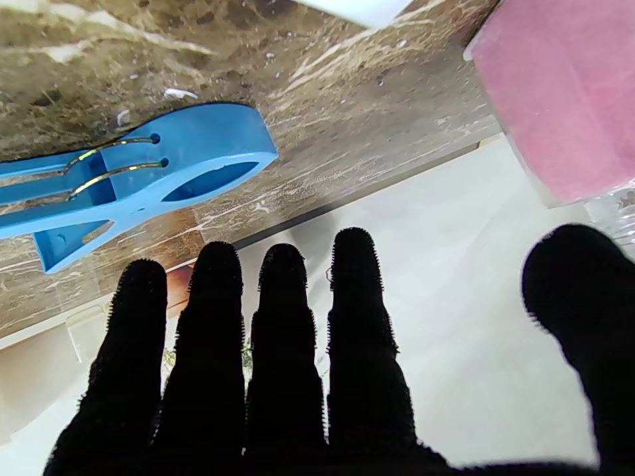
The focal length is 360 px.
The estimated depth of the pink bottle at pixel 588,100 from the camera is 17 centimetres.
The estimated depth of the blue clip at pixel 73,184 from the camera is 14 centimetres.
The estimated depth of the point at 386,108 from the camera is 26 centimetres.
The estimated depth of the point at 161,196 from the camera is 16 centimetres.
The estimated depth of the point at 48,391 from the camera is 56 centimetres.
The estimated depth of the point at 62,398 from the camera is 56 centimetres.
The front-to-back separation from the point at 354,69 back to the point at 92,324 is 38 centimetres.
